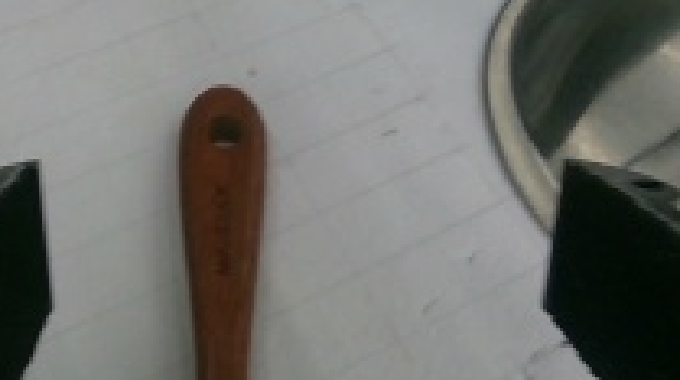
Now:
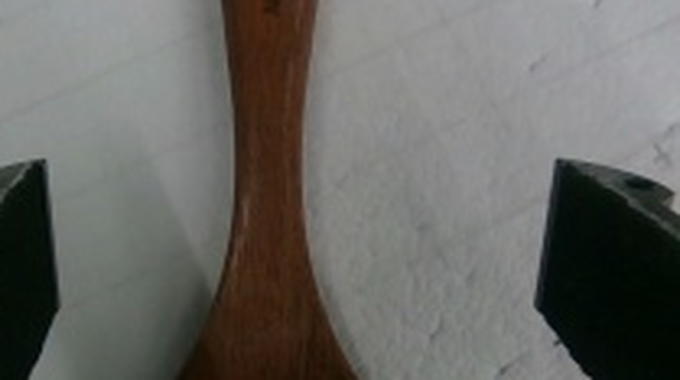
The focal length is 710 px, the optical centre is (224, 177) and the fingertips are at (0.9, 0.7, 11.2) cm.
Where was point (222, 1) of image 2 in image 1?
[186, 260]
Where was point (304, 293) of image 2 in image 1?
out of view
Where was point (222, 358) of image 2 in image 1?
out of view
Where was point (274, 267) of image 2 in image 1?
out of view
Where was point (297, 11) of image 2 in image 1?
[243, 271]
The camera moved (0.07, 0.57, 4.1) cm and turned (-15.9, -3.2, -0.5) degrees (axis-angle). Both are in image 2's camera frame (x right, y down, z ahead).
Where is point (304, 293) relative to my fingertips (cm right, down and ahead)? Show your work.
Match in image 1: out of view, so can't triangulate
Depth by eye ≈ 12.1 cm
Right of the camera = (x - centre x) · depth / focal length = (304 - 224) · 12.1 / 710 = 1.4 cm
Down from the camera = (y - centre y) · depth / focal length = (293 - 177) · 12.1 / 710 = 2.0 cm
From the fingertips = (right, down, depth) - fingertips = (1.4, 2.0, 12.1) - (0.9, 0.7, 11.2) = (0.5, 1.3, 0.9) cm
Between the fingers? maybe
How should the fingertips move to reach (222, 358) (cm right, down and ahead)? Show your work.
Match in image 1: out of view, so can't triangulate
Depth by eye ≈ 11.6 cm
Right of the camera = (x - centre x) · depth / focal length = (222 - 224) · 11.6 / 710 = 0.0 cm
Down from the camera = (y - centre y) · depth / focal length = (358 - 177) · 11.6 / 710 = 3.0 cm
From the fingertips = (right, down, depth) - fingertips = (0.0, 3.0, 11.6) - (0.9, 0.7, 11.2) = (-0.9, 2.3, 0.4) cm
Between the fingers? no
